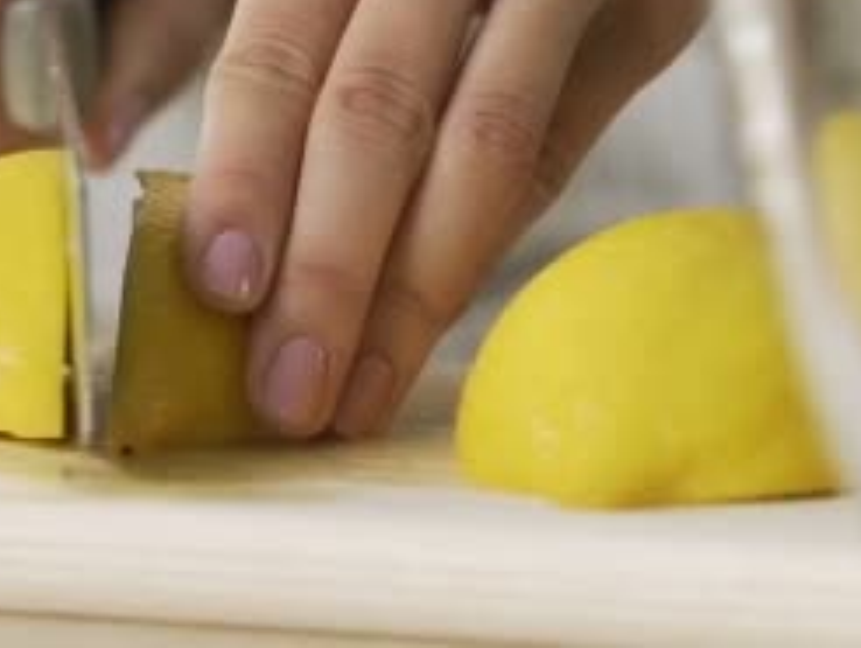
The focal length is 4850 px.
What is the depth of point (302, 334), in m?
0.82
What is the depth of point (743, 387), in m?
0.77
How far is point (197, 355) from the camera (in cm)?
81.9
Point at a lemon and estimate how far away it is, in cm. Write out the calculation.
Location: (645, 376)
Edges: (460, 411), (785, 345)
Size in pixels = sqrt((785 - 460)**2 + (411 - 345)**2) = 332 px
Physical size ~ 5.3 cm
Depth = focal length * physical size / size in pixels = 4850 * 5.3 / 332 = 77.4 cm
